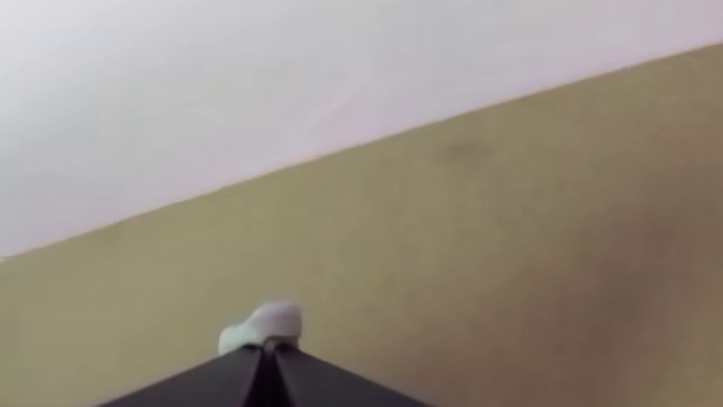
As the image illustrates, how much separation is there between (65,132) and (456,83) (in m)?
0.316

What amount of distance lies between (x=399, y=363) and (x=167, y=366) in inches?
6.00

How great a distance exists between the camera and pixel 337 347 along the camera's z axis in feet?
0.965

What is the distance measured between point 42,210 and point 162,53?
220 mm

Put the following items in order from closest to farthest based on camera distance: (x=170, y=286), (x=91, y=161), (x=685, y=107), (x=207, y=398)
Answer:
(x=207, y=398), (x=685, y=107), (x=170, y=286), (x=91, y=161)

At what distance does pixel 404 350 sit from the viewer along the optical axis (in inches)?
11.03

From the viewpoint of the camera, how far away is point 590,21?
0.365m

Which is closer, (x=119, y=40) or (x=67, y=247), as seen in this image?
(x=119, y=40)

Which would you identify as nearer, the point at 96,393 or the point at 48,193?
the point at 96,393

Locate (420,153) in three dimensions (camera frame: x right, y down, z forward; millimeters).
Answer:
(41, -35, 379)

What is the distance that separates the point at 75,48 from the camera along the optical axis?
13.94 inches

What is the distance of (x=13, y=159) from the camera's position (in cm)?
41.7

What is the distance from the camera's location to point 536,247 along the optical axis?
0.965 feet

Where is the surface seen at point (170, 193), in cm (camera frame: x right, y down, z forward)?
(-16.3, -0.9, 44.9)

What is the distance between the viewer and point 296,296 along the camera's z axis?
33.0 cm

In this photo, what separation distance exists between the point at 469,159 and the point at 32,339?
1.222ft

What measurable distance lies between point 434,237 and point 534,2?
183mm

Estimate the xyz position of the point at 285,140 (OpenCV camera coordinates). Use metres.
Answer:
(-0.059, -0.049, 0.421)

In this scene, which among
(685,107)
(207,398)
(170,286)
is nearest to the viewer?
(207,398)

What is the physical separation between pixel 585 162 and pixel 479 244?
0.289 feet

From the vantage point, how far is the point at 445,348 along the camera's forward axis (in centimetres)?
27.2

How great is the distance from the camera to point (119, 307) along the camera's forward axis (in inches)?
14.83

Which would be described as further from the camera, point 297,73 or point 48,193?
point 48,193
